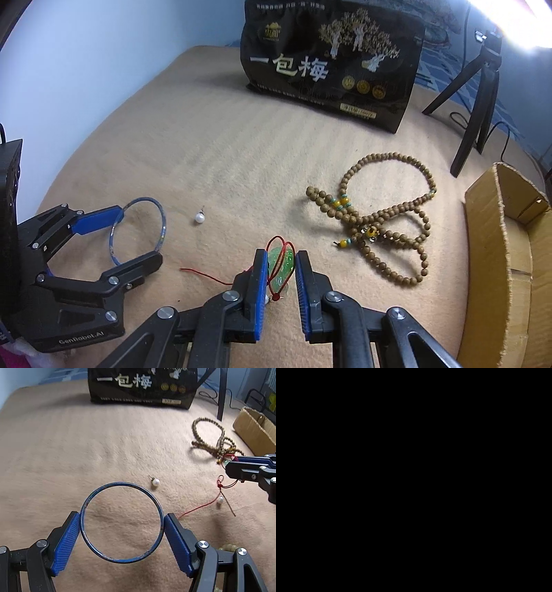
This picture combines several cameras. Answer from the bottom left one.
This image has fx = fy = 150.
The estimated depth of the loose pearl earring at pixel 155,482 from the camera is 16.9 centimeters.
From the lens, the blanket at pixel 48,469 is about 16.1 centimeters away.
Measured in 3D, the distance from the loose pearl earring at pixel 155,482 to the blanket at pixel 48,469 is 13.3 centimeters.
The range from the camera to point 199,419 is 28.3 centimeters.
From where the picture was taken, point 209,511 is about 16.0 centimeters away.
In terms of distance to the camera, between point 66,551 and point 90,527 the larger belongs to point 90,527.
